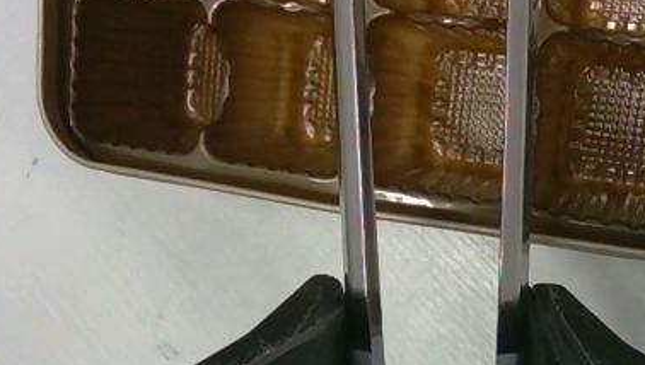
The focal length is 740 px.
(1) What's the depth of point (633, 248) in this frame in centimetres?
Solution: Approximately 15.4 centimeters
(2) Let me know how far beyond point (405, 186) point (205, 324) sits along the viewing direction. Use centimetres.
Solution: Approximately 8.5 centimeters
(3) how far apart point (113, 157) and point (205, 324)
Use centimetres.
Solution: Approximately 8.0 centimeters
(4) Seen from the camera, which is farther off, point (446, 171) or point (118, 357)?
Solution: Point (118, 357)
